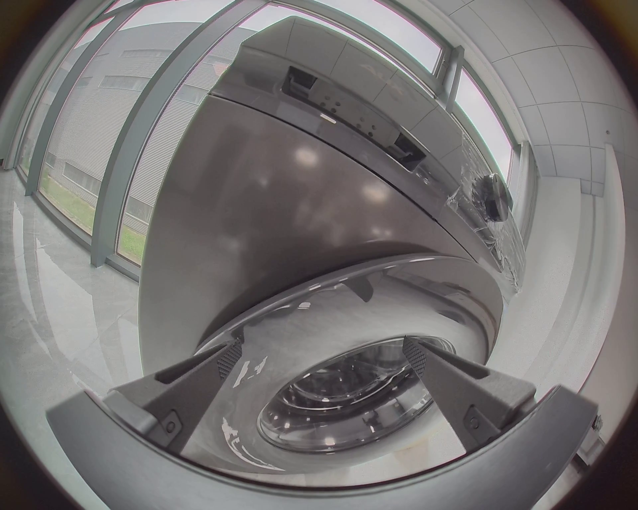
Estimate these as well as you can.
Operator: Length of the straight line joining the surface at (275,185) and the surface at (368,127)? No need to be exact.
Robot: A string stretched from the surface at (275,185) to the surface at (368,127) would measure 8cm.
Operator: Tell which is farther away: the surface at (240,251) or the surface at (437,221).
Robot: In terms of distance to the camera, between the surface at (240,251) and the surface at (437,221) the larger belongs to the surface at (437,221).
Operator: the depth at the surface at (275,185)? No need to be exact.
Robot: The depth of the surface at (275,185) is 10cm.
Operator: Any idea how far the surface at (421,111) is from the surface at (240,251)? No need to be exact.
Robot: Measured point to point, the surface at (421,111) and the surface at (240,251) are 18cm apart.
Operator: How far is the surface at (166,268) away from the surface at (437,221)? No need to be exact.
Robot: The surface at (166,268) and the surface at (437,221) are 23cm apart.
Operator: I'd like the distance from the camera to the surface at (368,127). No need to be exact.
Robot: The camera depth at the surface at (368,127) is 10cm.
